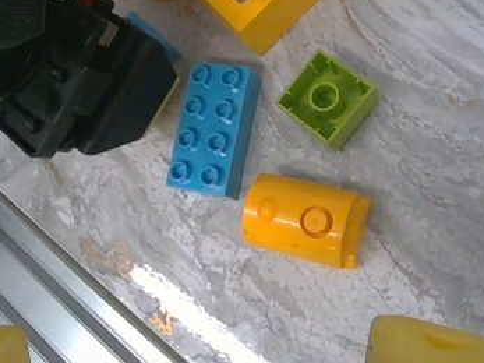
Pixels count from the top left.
Q: Suppose the rounded orange lego at (303, 218) and the long blue lego at (215, 127) switched positions. On which side of the rounded orange lego at (303, 218) would the long blue lego at (215, 127) then be, left or right?
A: right
Q: Scanning the image column by column from right to left, which do you reach first, the rounded orange lego at (303, 218) or the long blue lego at (215, 127)?
A: the rounded orange lego
